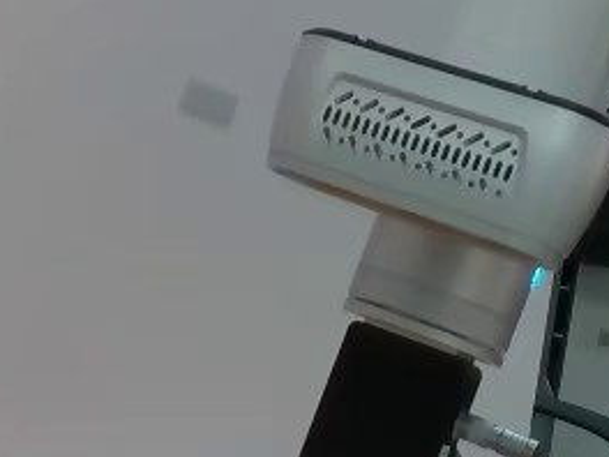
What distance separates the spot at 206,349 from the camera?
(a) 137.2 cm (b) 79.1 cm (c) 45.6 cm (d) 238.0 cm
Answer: b
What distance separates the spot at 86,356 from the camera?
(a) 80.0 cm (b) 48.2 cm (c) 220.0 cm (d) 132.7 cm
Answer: a
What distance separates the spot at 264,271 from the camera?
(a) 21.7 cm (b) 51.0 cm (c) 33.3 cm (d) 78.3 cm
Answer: d
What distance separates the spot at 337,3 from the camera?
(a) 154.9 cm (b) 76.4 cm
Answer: b
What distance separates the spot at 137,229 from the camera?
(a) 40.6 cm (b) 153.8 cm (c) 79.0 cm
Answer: c
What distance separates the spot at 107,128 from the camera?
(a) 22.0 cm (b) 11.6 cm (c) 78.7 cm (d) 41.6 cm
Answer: c
